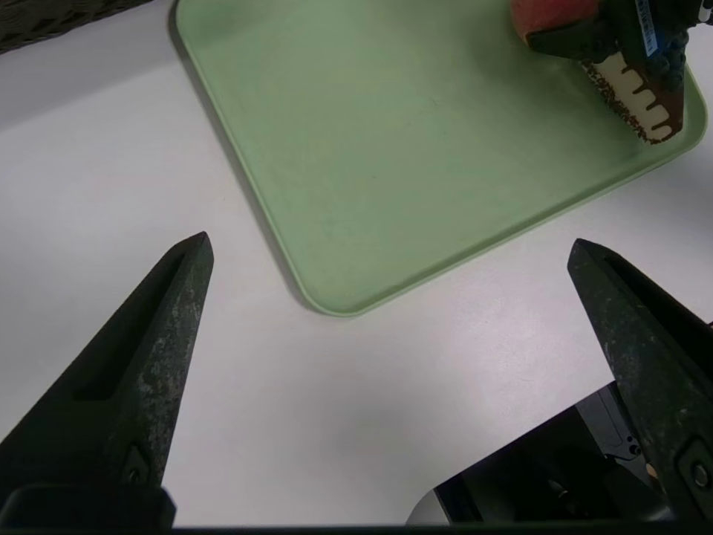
Point <261, 322> and point <514, 490>: distance (mm)? -> 279 mm.
how far away is point <62, 102> from the camera in this shot
Report lengths in mm. -> 334 mm.
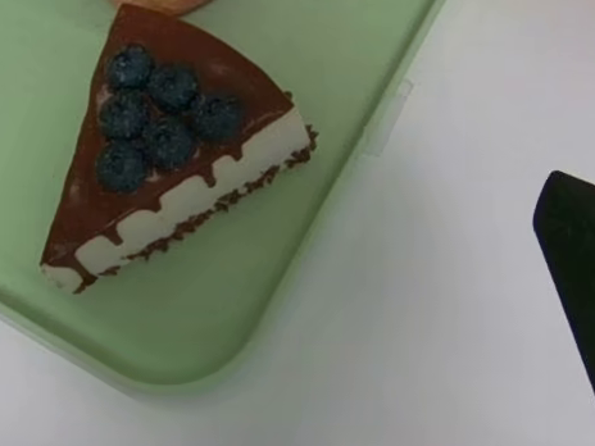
Point <523, 21> and point <453, 295>: distance (mm)? -> 102 mm.
how far away is point <453, 295> from the camera in this shot
Report lengths in mm. -> 285 mm.
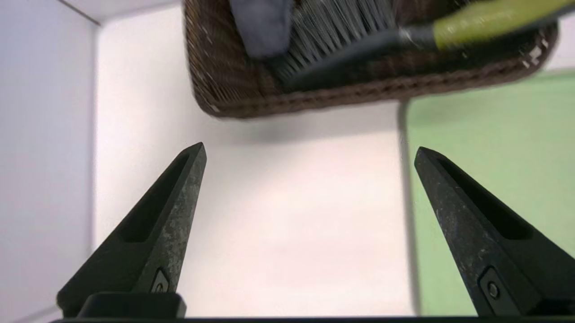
Point <105, 134> and point <73, 137>: distance (mm)? -> 40 mm.
how far away is point <105, 134> from the camera in this shot
Report lengths in mm. -> 427 mm.
